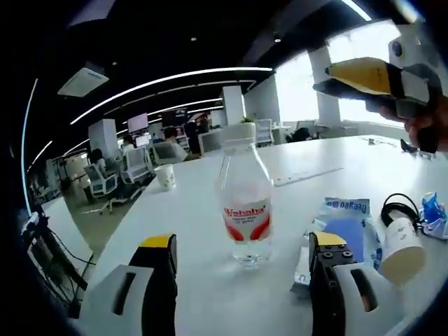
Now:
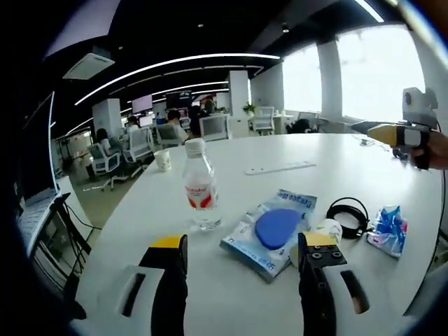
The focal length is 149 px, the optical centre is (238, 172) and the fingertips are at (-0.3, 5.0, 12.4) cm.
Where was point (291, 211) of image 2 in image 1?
[350, 220]
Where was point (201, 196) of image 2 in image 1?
[255, 221]
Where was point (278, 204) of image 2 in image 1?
[333, 215]
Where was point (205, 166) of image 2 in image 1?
[259, 168]
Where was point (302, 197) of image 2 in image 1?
[355, 201]
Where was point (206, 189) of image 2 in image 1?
[264, 208]
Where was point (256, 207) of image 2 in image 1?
[311, 224]
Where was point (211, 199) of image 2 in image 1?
[269, 225]
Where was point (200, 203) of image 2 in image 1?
[251, 233]
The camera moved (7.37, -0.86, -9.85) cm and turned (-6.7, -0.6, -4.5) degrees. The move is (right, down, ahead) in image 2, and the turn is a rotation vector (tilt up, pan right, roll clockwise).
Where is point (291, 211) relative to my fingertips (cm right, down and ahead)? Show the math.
Match in image 1: (350, 220)
Lens distortion: too large to triangulate
Estimated depth: about 29.6 cm
Right of the camera: about 11.4 cm
Down from the camera: about 8.4 cm
From the fingertips = (right, down, depth) - fingertips = (11.4, 8.4, 29.6) - (-0.3, 5.0, 12.4) = (11.7, 3.4, 17.2) cm
Between the fingers? no
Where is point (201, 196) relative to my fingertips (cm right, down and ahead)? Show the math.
Match in image 1: (255, 221)
Lens distortion: small
With the camera's turn undone = (255, 221) rotated by (6.7, 0.6, 4.5) degrees = (253, 204)
Disparity in x = 253 - 201 = 52 px
Pixels from centre = 253 - 238 = 15 px
Depth = (focal length * move right - pixels from centre * move ahead) / disparity = (149 * 7.37 - 15 * (-9.85)) / 52 = (1098.13 - (-147.75)) / 52 = 1245.88 / 52 = 24.0 cm
Right of the camera = (x - centre x) * depth / focal length = (201 - 238) * 24.0 / 149 = -6.0 cm
Down from the camera = (y - centre y) * depth / focal length = (196 - 172) * 24.0 / 149 = 3.9 cm
From the fingertips = (right, down, depth) - fingertips = (-6.0, 3.9, 24.0) - (-0.3, 5.0, 12.4) = (-5.7, -1.1, 11.6) cm
Between the fingers? no
